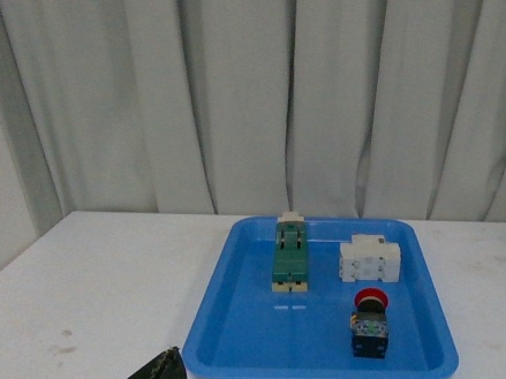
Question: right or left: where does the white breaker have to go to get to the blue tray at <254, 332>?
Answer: left

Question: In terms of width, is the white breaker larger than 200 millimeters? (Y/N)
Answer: N

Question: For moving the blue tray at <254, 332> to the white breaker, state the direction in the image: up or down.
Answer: up

